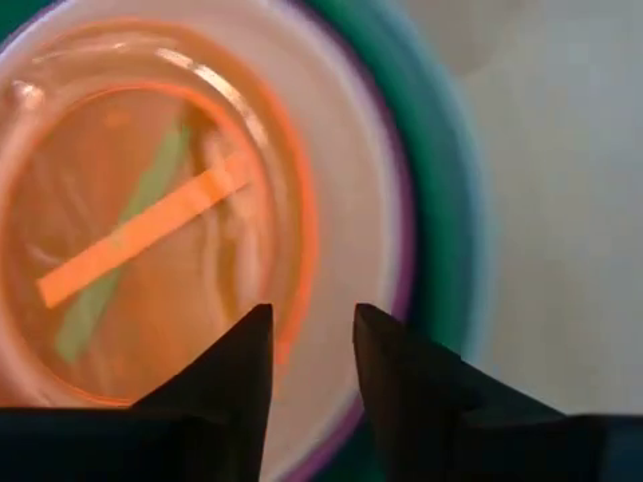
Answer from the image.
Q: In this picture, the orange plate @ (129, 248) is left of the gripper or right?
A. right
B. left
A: B.
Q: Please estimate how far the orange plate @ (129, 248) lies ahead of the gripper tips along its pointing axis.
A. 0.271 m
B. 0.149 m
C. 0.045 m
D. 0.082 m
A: C.
